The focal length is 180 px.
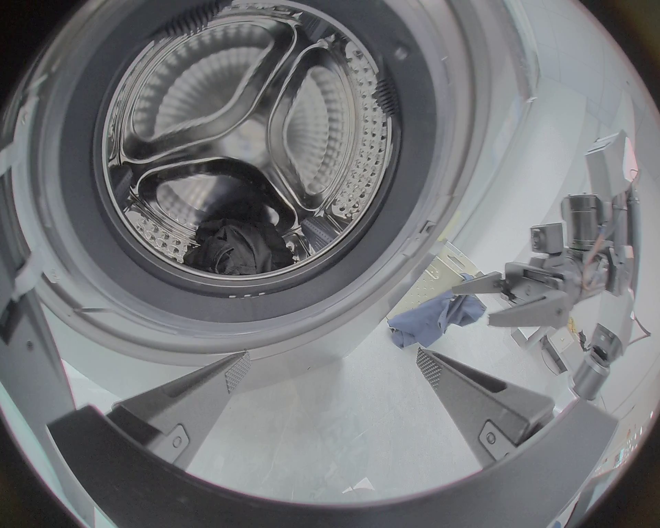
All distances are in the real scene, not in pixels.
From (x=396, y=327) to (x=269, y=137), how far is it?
695mm

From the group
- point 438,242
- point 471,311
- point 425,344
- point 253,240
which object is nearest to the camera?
point 438,242

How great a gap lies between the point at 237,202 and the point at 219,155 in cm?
11.1

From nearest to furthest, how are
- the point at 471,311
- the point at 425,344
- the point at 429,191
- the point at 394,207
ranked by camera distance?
1. the point at 429,191
2. the point at 394,207
3. the point at 471,311
4. the point at 425,344

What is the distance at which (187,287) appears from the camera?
0.549 feet

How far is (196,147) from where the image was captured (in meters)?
0.239

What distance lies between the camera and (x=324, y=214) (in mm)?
470

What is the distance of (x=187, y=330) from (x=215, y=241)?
0.177 m

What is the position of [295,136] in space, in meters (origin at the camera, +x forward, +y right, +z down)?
(0.316, -0.071, -0.262)

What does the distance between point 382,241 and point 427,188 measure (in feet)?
0.268

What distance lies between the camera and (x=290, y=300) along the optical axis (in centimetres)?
22.5

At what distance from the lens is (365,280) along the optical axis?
0.224m

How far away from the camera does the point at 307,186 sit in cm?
42.2

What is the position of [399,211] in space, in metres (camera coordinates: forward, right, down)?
(0.194, 0.081, -0.060)

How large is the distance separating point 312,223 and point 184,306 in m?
0.323

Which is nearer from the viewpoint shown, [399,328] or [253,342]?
[253,342]

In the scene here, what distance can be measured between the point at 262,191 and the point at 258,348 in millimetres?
317

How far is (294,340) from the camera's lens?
0.260 meters

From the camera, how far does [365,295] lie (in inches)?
10.30

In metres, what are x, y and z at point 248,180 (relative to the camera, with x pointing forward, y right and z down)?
(0.334, -0.170, -0.174)

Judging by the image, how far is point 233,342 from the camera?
19.5 cm

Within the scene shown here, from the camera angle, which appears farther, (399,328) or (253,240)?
(399,328)

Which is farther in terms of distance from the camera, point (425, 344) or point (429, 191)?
point (425, 344)
